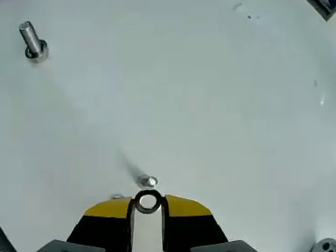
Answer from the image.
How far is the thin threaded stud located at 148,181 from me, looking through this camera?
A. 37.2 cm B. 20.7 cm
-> B.
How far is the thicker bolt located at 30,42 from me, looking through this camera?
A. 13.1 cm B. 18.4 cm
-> B.
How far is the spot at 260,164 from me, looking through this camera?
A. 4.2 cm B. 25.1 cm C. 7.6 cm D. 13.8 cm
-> B.
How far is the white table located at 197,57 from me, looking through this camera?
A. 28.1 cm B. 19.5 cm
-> A.
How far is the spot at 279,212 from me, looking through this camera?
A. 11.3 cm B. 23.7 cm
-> B.
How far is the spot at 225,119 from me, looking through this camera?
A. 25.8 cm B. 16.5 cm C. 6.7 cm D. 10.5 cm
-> A.
